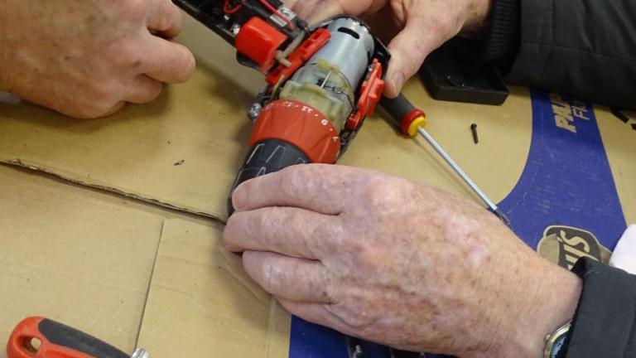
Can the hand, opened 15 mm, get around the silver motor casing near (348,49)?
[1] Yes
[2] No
2
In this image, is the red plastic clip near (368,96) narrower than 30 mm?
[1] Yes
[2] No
1
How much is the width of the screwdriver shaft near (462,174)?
4 mm
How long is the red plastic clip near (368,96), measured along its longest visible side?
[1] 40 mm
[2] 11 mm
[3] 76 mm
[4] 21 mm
1
